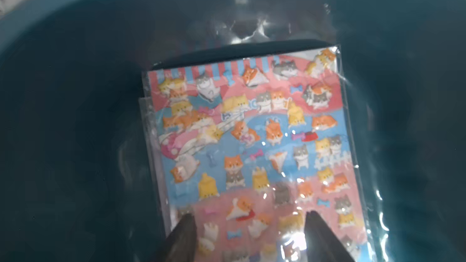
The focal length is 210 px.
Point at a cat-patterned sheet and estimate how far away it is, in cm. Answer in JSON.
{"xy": [254, 141], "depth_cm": 11.2}
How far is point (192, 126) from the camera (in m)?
0.10
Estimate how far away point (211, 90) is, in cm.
10.6
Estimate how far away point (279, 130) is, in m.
0.12
